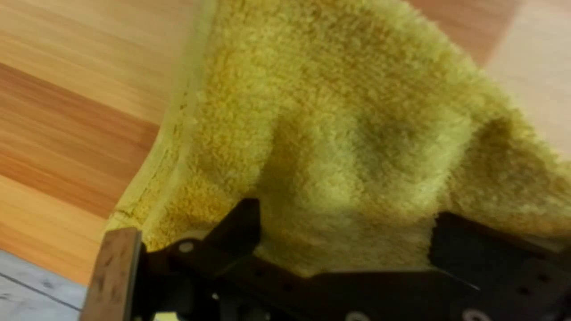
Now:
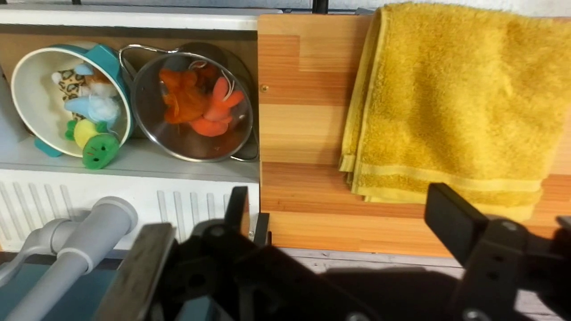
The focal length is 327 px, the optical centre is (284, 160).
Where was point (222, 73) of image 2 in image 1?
out of view
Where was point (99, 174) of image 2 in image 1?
out of view
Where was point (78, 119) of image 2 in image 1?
out of view
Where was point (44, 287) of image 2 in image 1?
out of view
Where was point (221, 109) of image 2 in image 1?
out of view
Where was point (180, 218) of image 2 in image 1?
out of view
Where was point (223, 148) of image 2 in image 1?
out of view
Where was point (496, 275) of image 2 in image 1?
on the gripper
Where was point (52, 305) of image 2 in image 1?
out of view
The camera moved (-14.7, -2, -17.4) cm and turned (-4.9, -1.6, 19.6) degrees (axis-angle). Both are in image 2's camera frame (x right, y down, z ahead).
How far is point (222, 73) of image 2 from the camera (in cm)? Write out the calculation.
Match in image 1: out of view, so can't triangulate
Depth ≈ 34.9 cm
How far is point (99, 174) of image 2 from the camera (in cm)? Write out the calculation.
Match in image 1: out of view, so can't triangulate
Depth ≈ 35.6 cm
